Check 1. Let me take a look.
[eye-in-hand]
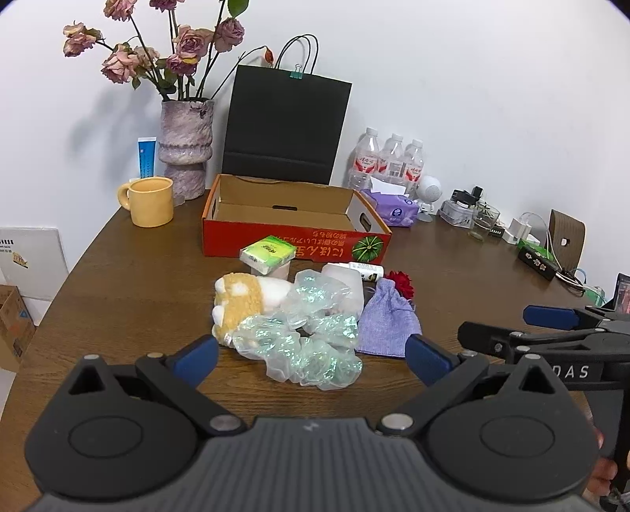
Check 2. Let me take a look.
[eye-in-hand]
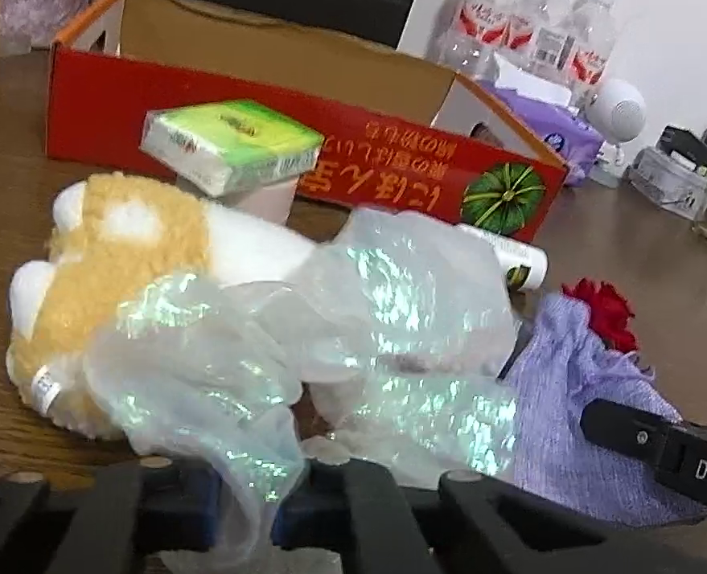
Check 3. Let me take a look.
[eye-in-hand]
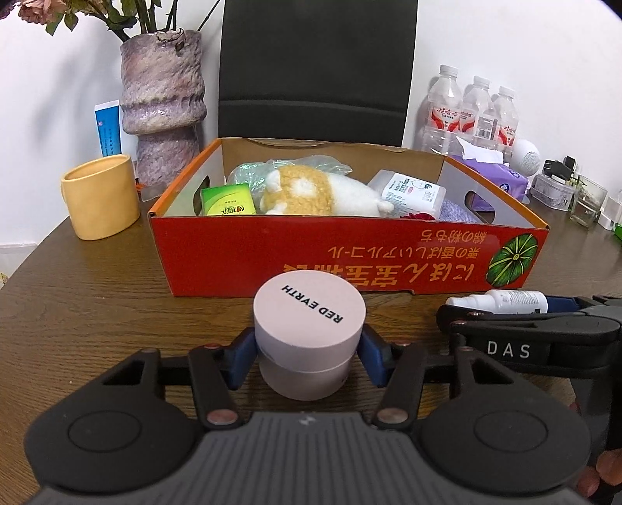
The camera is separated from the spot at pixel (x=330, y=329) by 124 mm.
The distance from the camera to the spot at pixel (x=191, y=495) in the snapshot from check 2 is 95 mm.
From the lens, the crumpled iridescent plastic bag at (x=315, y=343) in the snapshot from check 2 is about 147 mm away.
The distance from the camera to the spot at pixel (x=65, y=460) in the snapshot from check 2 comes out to 167 mm.
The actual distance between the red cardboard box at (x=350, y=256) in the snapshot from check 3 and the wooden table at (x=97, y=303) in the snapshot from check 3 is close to 206 mm.
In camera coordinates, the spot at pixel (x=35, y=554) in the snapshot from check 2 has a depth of 70 mm.
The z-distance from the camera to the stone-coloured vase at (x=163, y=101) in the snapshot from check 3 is 311 mm.
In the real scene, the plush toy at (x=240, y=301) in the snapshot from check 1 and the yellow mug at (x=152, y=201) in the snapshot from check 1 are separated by 325 mm, point to point.
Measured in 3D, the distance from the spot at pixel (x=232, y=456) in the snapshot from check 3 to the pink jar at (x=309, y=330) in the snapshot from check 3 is 78 mm.
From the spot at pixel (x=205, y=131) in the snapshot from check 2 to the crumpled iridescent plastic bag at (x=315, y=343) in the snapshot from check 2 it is 125 mm.
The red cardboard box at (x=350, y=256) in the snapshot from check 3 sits 195 mm from the camera.
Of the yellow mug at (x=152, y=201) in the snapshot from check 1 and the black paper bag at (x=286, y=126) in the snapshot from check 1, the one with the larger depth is the black paper bag.
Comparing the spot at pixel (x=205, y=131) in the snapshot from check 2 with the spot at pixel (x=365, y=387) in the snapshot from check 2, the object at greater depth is the spot at pixel (x=205, y=131) in the snapshot from check 2.
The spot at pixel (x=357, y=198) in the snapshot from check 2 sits 370 mm from the camera.
